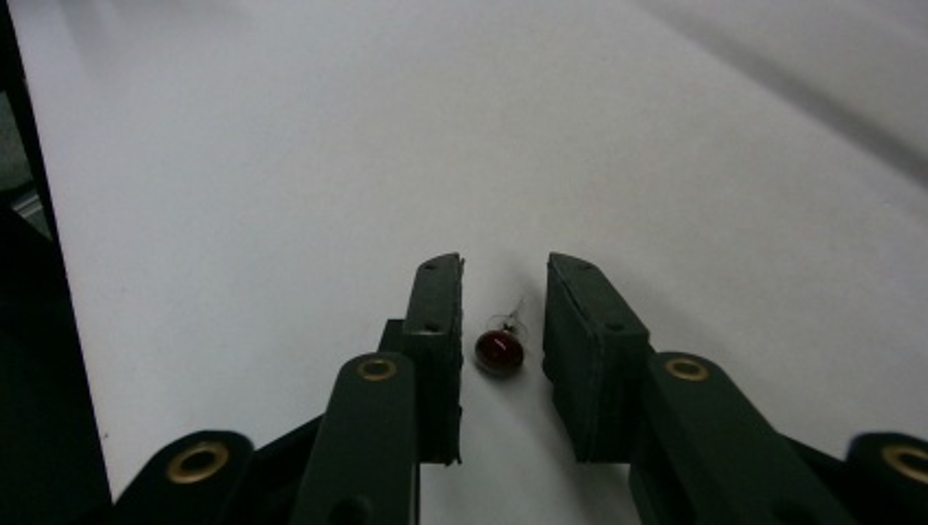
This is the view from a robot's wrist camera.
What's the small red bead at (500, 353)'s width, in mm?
approx. 10 millimetres
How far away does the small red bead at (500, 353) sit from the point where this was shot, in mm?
approx. 106 millimetres
